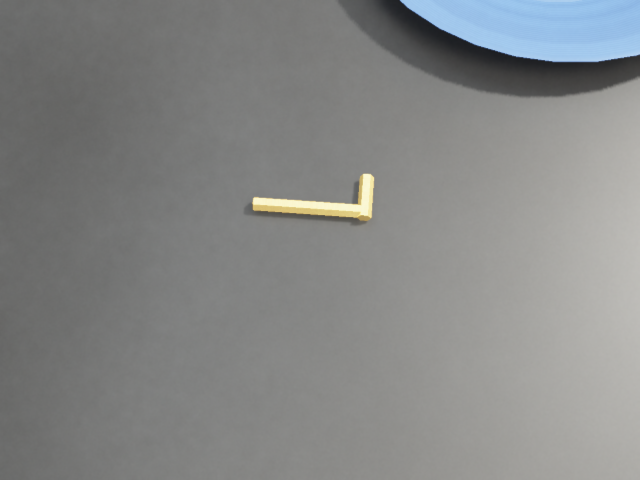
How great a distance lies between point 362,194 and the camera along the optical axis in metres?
0.439

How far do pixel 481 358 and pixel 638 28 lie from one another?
0.176 meters

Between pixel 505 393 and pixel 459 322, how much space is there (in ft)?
0.115

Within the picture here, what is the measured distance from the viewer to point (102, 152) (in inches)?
17.94

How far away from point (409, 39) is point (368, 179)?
82 mm

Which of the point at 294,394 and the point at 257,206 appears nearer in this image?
the point at 294,394

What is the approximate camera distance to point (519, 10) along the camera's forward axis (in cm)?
47.7

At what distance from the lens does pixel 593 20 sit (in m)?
0.471

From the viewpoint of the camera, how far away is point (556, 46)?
45.8 cm

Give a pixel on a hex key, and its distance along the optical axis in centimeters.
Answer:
(324, 207), 43.7 centimeters

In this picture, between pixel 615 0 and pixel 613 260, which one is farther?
pixel 615 0

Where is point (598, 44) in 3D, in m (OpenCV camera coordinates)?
(0.128, -0.090, 0.458)

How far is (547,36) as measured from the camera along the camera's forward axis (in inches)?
18.22

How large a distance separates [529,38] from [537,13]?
0.073 ft

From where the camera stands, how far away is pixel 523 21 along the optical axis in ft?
1.544

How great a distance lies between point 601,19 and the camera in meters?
0.471

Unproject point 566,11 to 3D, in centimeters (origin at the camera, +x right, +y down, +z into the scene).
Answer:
(11.8, -10.9, 47.8)

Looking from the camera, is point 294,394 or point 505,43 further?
point 505,43
